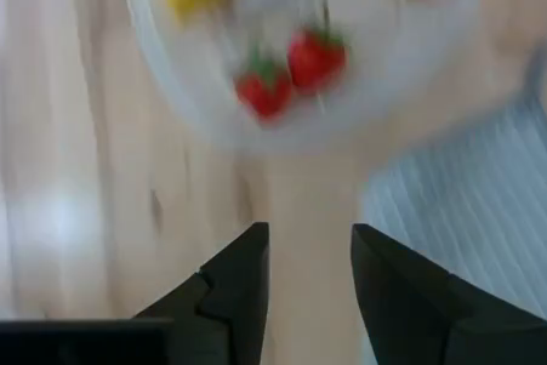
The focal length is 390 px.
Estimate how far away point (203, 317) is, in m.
0.058
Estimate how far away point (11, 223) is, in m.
0.336
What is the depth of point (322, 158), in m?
0.253
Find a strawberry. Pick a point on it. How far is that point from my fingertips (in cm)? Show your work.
Where the fingertips would meet: pixel (311, 240), depth ≈ 11.0 cm
Strawberry: pixel (262, 84), depth ≈ 24.5 cm
Ahead = object depth - fingertip depth = 24.5 - 11.0 = 13.5 cm
Right of the fingertips ≈ -1.8 cm
Down from the fingertips ≈ -7.3 cm
Distance = sqrt(ahead^2 + right^2 + down^2) = sqrt(13.5^2 + (-1.8)^2 + (-7.3)^2) = 15.5 cm
